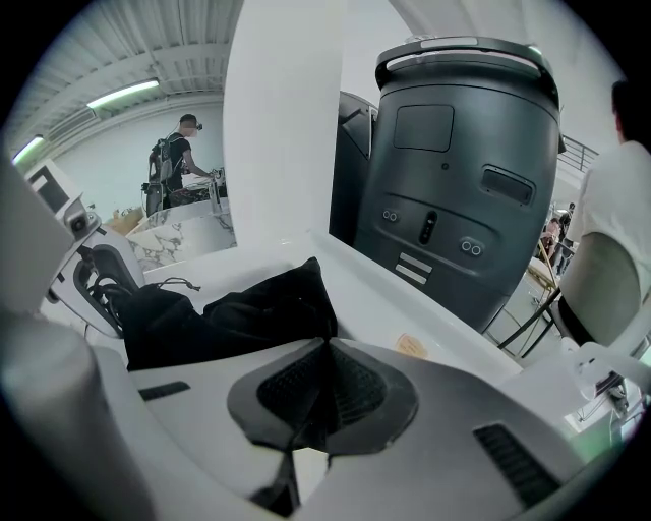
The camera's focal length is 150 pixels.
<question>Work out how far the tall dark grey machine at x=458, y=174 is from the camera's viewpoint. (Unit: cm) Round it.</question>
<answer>26 cm</answer>
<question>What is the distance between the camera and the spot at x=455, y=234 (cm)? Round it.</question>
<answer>31 cm</answer>
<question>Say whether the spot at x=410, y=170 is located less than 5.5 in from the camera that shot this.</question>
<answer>No</answer>
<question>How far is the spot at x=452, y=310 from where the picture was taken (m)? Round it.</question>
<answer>0.35 m</answer>
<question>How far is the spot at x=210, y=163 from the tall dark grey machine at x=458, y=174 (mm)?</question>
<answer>3275 mm</answer>
